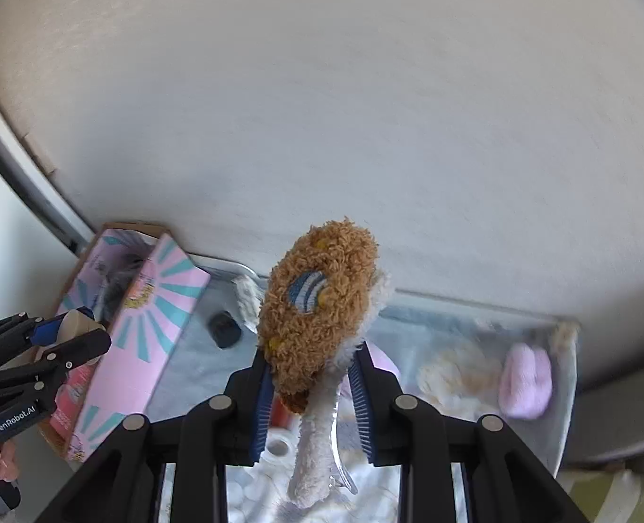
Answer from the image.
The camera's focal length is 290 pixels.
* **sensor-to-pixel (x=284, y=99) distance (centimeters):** 17.0
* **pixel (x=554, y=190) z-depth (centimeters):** 15.6
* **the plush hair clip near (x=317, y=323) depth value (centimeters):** 9.6
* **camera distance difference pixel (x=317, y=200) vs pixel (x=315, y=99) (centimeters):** 6.4
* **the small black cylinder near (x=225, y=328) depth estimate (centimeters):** 31.5
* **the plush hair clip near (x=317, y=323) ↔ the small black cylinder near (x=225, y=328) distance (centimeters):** 25.1
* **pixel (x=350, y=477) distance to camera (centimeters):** 22.0
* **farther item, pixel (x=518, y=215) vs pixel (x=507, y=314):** pixel (x=507, y=314)
